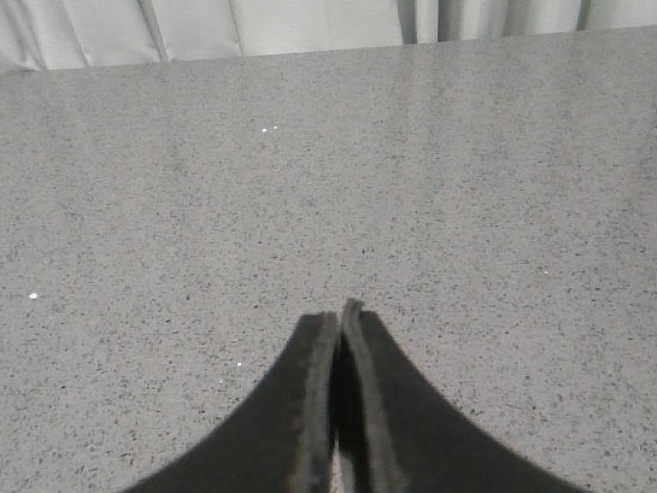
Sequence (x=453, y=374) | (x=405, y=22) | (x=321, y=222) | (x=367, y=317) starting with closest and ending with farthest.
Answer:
(x=367, y=317)
(x=453, y=374)
(x=321, y=222)
(x=405, y=22)

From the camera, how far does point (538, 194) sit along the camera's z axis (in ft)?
1.55

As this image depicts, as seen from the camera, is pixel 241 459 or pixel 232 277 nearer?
pixel 241 459

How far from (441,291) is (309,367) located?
12.27 inches

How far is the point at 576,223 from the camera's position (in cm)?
44.2

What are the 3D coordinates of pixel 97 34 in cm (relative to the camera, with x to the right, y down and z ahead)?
(-26.6, -24.4, 67.7)

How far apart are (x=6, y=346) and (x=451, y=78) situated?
48.4 cm

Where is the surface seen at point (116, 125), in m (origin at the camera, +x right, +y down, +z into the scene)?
(-0.213, -0.121, 0.595)

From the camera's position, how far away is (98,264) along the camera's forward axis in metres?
0.44

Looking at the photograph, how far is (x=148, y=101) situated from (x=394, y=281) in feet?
1.22

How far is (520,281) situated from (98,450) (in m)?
0.28

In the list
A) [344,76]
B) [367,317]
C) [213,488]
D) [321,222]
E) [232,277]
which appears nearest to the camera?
[213,488]

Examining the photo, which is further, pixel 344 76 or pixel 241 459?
pixel 344 76

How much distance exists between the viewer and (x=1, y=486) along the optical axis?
1.032 feet

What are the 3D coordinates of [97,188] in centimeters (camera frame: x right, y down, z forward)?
(-19.9, -5.0, 51.3)

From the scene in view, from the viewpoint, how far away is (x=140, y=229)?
18.36 inches

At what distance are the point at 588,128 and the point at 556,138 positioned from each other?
3.7cm

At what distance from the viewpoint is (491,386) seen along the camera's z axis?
341mm

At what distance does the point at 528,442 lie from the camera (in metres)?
0.31

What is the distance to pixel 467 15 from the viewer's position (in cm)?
71.2

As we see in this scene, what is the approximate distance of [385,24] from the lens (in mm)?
696

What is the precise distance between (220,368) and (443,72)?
0.43 metres

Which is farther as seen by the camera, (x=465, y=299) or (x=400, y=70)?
(x=400, y=70)
